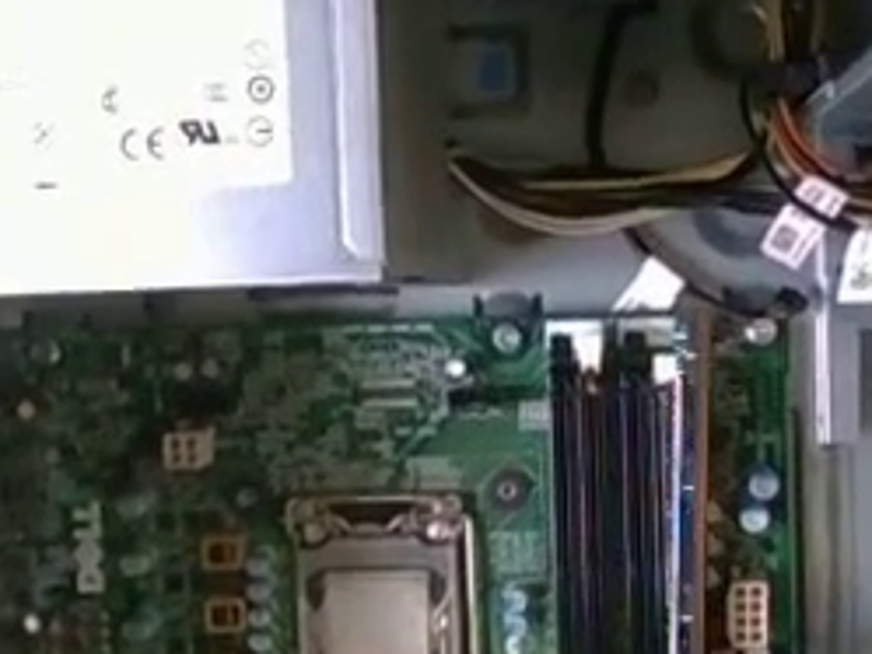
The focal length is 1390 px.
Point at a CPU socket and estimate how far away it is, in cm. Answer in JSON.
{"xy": [383, 564], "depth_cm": 39.5}
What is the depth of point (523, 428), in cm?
39.7
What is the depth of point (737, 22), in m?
0.40
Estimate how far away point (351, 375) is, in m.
0.40
